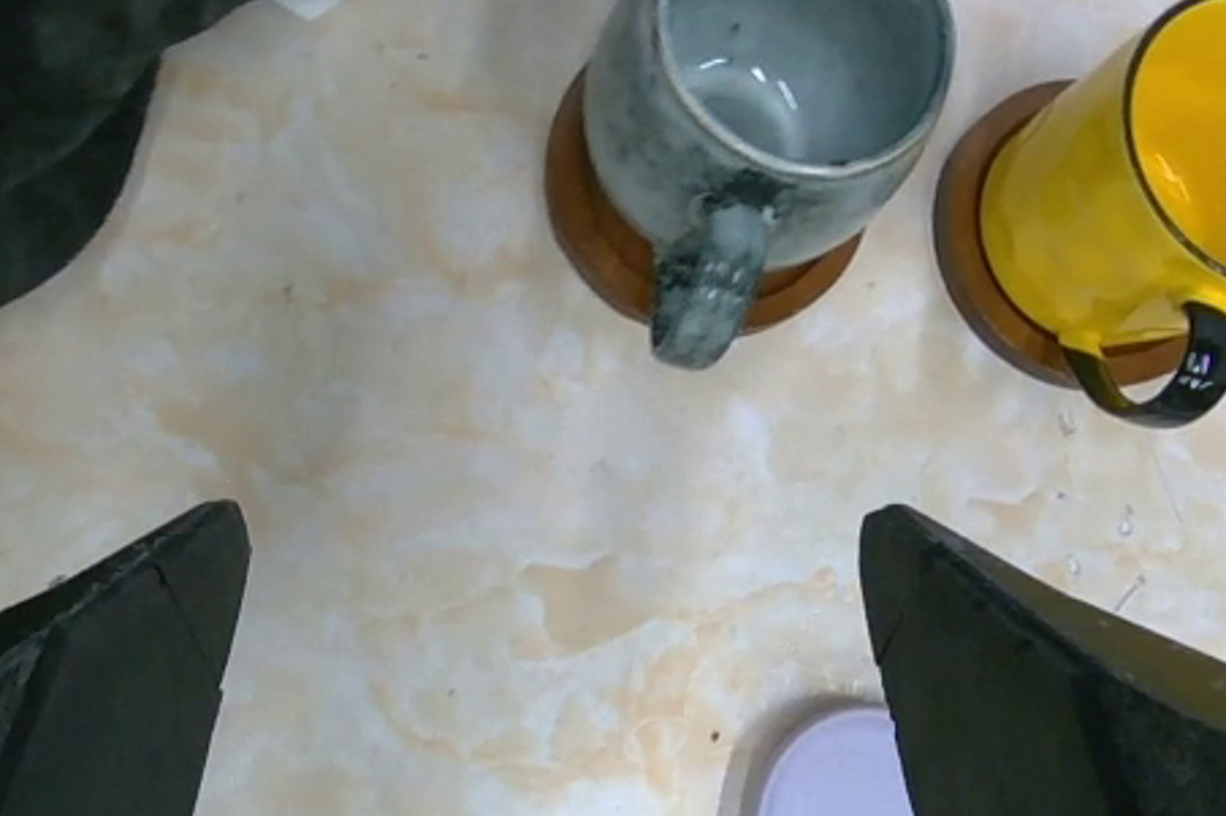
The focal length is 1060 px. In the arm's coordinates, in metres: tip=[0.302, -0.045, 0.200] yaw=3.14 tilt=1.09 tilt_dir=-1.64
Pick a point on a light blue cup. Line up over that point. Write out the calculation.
Light blue cup: at (766, 82)
Where the gripper would land: (484, 585)
Error right in the picture ≈ 0.088 m
Error up in the picture ≈ 0.160 m
Picture right, in the arm's axes = (cos(yaw), sin(yaw)) = (cos(3.14), sin(3.14)) = (-1.000, 0.002)
Picture up, in the arm's axes = (-sin(yaw), cos(yaw)) = (-0.002, -1.000)
Move = error right × picture right + error up × picture up = 0.088 × (-1.000, 0.002) + 0.160 × (-0.002, -1.000) = (-0.088, -0.160) m
New position = tip + move = (0.302, -0.045) + (-0.088, -0.160) = (0.214, -0.205) m
Distance to move = √((-0.088)² + (-0.160)²) = 0.183 m
Already lined up (within 0.02 m)? 0.183 ≥ 0.02, so no
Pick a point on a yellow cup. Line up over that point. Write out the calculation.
Yellow cup: at (1213, 180)
Where the gripper would land: (484, 585)
Error right in the picture ≈ 0.228 m
Error up in the picture ≈ 0.125 m
Picture right, in the arm's axes = (cos(yaw), sin(yaw)) = (cos(3.14), sin(3.14)) = (-1.000, 0.002)
Picture up, in the arm's axes = (-sin(yaw), cos(yaw)) = (-0.002, -1.000)
Move = error right × picture right + error up × picture up = 0.228 × (-1.000, 0.002) + 0.125 × (-0.002, -1.000) = (-0.228, -0.125) m
New position = tip + move = (0.302, -0.045) + (-0.228, -0.125) = (0.074, -0.170) m
Distance to move = √((-0.228)² + (-0.125)²) = 0.260 m
Already lined up (within 0.02 m)? 0.260 ≥ 0.02, so no
